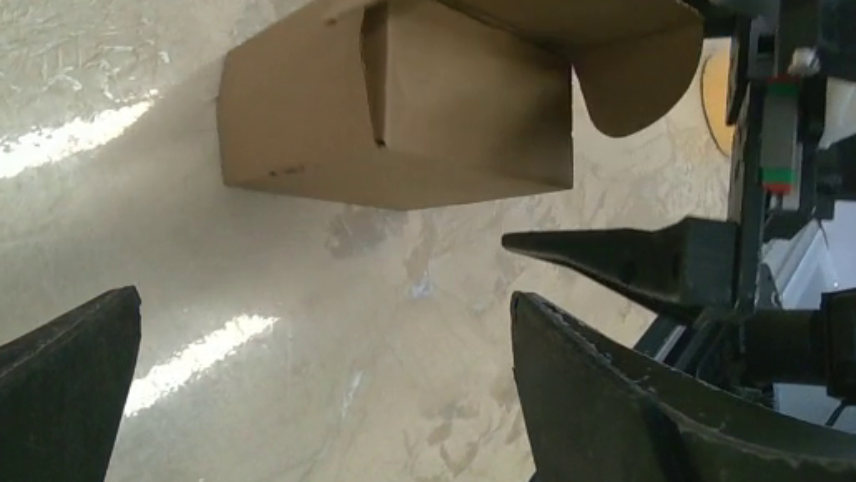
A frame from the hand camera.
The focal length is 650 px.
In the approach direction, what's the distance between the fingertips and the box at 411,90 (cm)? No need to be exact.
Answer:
9 cm
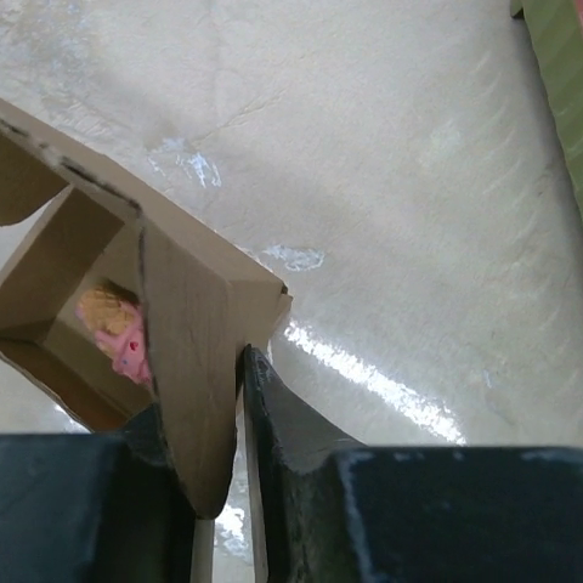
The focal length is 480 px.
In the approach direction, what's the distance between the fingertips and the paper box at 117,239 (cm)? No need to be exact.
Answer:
10 cm
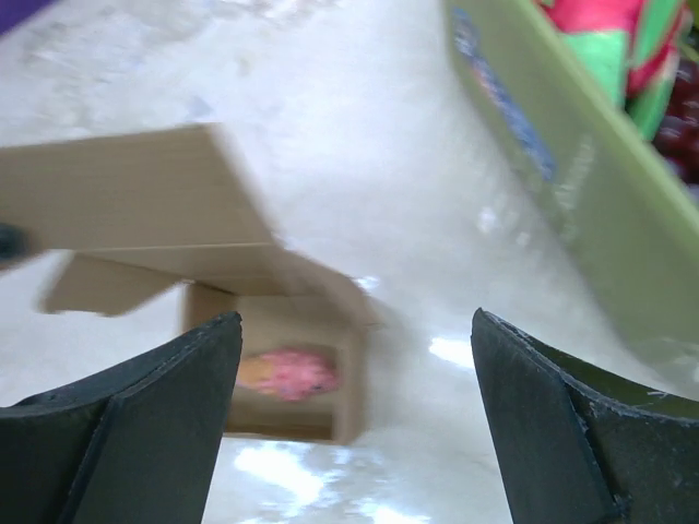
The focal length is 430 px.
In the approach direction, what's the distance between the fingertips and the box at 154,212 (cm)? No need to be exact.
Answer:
3 cm
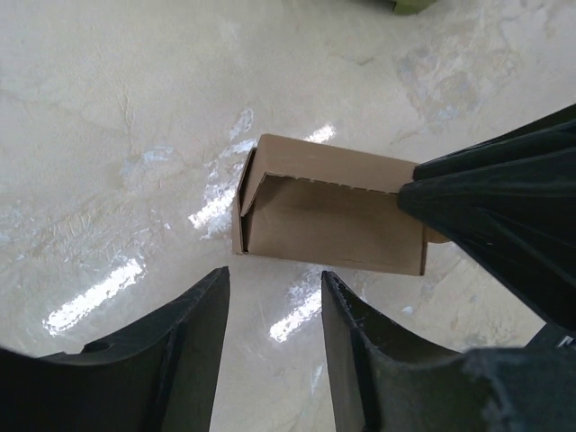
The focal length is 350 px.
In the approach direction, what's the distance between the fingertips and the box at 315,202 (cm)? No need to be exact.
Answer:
5 cm
